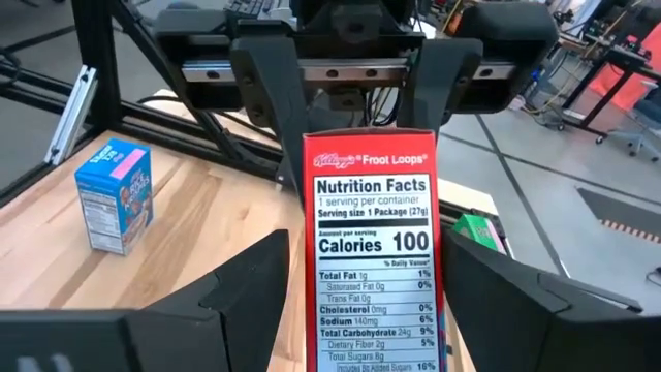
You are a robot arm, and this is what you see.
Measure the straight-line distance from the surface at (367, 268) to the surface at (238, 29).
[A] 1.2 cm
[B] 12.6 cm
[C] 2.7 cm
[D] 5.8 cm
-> [B]
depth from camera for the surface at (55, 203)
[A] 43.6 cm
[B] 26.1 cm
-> [A]
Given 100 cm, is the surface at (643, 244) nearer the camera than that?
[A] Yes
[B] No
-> [B]
